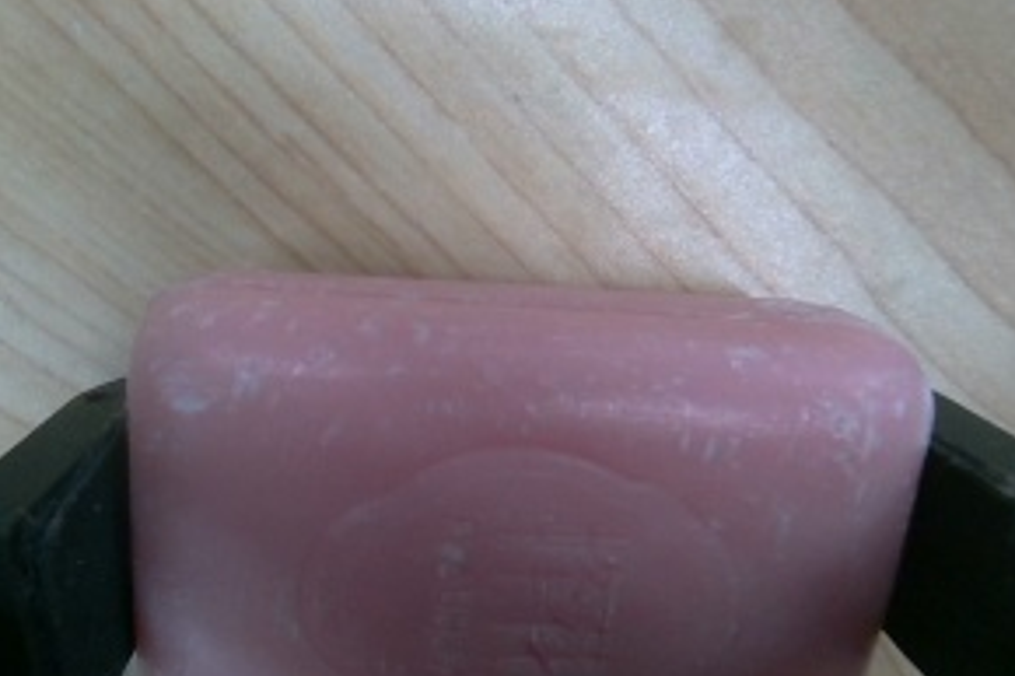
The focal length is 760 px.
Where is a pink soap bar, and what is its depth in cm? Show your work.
Position in the image: (523, 502)
Endpoints: (135, 527), (898, 541)
Apparent size = √((898 − 135)² + (541 − 527)²) = 763 px
Actual size ≈ 6.9 cm
Distance = focal length × actual size ÷ apparent size = 760 × 6.9 ÷ 763 = 6.9 cm
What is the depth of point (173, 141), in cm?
9.3
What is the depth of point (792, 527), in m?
0.065
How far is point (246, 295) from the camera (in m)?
0.066
